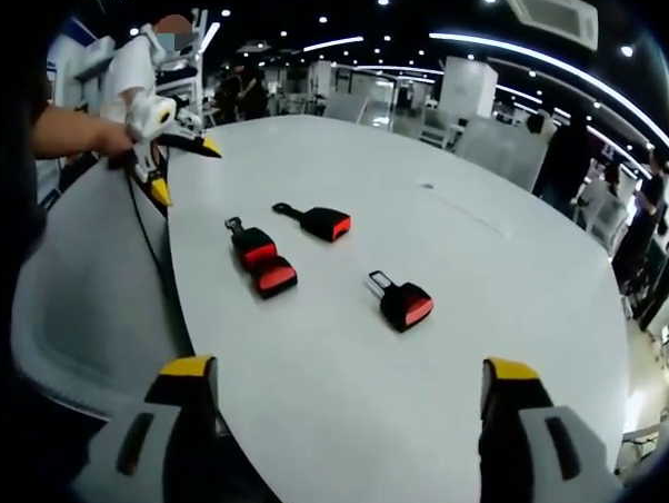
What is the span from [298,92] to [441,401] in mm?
5795

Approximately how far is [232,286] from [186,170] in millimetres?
607

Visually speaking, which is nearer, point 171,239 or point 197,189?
point 171,239

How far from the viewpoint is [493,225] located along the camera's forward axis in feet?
1.526

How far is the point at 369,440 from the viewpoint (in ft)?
0.499

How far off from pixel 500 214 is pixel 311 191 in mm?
504

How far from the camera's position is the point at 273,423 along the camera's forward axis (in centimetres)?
16.0

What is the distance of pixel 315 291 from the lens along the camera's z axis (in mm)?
286

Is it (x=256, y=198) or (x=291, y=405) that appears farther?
(x=256, y=198)

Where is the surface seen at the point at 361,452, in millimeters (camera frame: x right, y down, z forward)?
(22, 168, 143)

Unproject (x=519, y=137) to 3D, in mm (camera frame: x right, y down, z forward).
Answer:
(907, -573, 787)

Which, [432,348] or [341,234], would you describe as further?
[341,234]

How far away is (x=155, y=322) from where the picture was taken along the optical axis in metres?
0.211

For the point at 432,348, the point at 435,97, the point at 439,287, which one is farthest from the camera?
the point at 435,97

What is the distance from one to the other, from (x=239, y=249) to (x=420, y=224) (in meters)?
0.325

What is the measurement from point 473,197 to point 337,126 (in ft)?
3.277

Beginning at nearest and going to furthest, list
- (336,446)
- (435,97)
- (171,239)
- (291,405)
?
(336,446) → (291,405) → (171,239) → (435,97)

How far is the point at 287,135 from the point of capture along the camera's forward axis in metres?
1.027

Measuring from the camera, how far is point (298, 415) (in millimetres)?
168

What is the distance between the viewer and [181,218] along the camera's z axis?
403 mm

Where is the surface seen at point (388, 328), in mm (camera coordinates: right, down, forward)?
(60, 86, 248)

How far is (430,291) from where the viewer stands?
296 millimetres

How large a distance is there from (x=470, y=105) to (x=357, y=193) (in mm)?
4602
